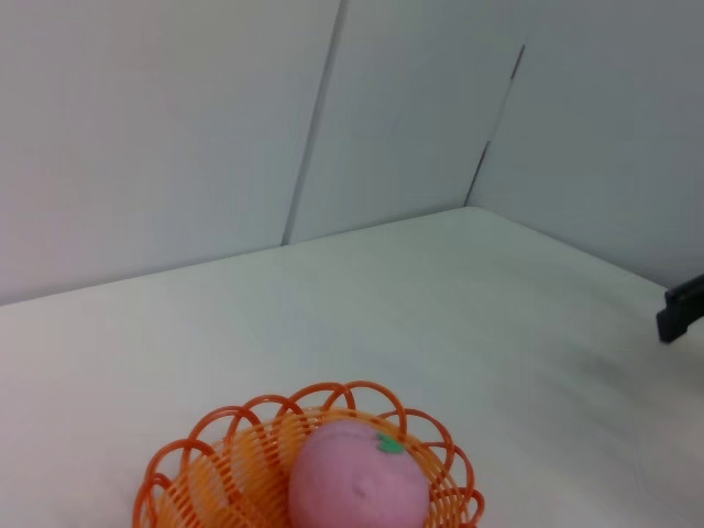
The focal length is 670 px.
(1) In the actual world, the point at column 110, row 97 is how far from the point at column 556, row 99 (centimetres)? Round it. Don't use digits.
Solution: Fifty-nine centimetres.
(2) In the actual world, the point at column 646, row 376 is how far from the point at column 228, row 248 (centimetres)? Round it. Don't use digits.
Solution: Thirty-six centimetres.
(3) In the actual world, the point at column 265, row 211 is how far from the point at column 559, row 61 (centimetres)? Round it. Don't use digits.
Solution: Forty-six centimetres.
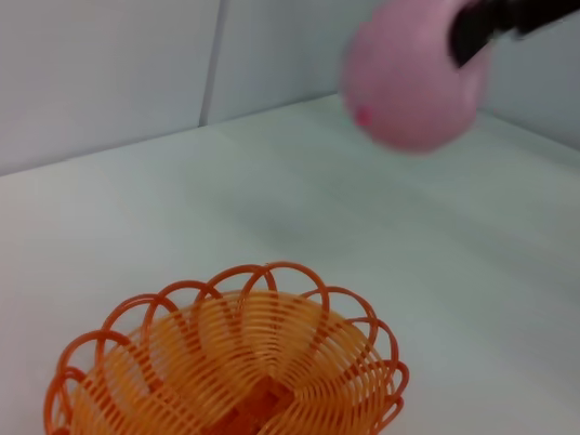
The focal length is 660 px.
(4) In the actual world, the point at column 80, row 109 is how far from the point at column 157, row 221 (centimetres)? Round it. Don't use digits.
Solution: Ten centimetres.
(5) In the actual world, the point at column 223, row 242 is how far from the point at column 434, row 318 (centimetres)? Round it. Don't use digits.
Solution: Fourteen centimetres.
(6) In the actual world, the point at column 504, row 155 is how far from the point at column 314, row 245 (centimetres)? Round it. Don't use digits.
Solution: Thirty-four centimetres.
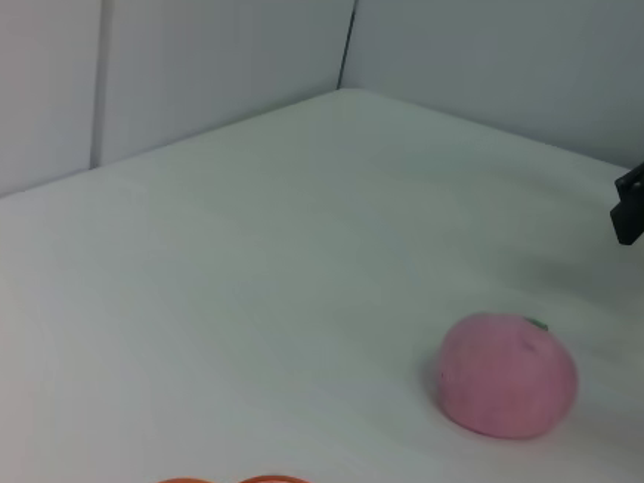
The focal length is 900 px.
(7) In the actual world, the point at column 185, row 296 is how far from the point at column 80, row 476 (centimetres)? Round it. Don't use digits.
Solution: Fifteen centimetres.
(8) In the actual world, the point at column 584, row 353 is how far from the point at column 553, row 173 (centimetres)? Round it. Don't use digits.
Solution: Thirty-one centimetres.
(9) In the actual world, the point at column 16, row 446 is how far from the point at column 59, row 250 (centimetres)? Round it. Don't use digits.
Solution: Seventeen centimetres.
